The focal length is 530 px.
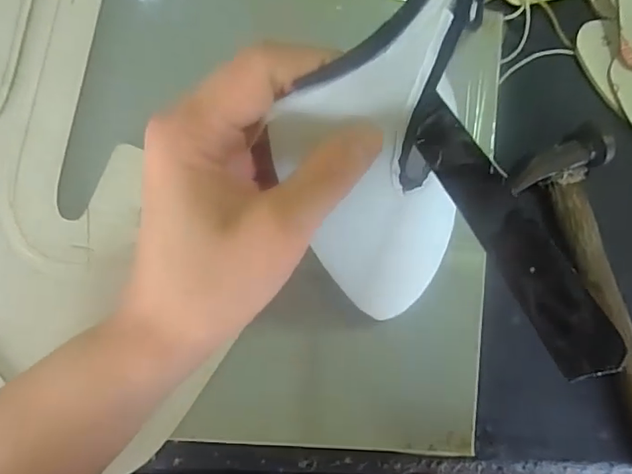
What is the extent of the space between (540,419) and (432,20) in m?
0.288

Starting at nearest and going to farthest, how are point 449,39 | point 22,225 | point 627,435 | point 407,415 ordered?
point 449,39
point 22,225
point 407,415
point 627,435

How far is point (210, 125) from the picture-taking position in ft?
0.569

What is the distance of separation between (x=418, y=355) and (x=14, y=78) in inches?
11.35

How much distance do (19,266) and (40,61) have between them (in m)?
0.117

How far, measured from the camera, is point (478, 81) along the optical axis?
346mm

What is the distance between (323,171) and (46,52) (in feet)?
0.704

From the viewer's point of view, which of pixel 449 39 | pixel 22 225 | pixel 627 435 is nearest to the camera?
pixel 449 39

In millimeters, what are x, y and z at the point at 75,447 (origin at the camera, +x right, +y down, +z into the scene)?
(-99, 87, 215)

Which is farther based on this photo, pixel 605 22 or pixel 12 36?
pixel 605 22

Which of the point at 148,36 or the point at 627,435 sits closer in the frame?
the point at 148,36

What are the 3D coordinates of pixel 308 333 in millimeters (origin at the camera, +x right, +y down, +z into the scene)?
(-4, 58, 316)

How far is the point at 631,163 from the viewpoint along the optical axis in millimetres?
370

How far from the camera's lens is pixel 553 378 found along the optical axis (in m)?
0.360

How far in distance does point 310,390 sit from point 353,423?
34 mm

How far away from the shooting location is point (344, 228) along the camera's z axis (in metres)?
0.230

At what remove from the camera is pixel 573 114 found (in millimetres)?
376

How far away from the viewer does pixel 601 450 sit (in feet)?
1.176

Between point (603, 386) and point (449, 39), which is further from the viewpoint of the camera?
point (603, 386)

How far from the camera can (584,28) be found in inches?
15.13

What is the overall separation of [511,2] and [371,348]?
0.259 metres

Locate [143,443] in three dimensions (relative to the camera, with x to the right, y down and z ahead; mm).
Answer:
(-95, 114, 289)

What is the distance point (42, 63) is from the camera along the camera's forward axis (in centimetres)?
30.3
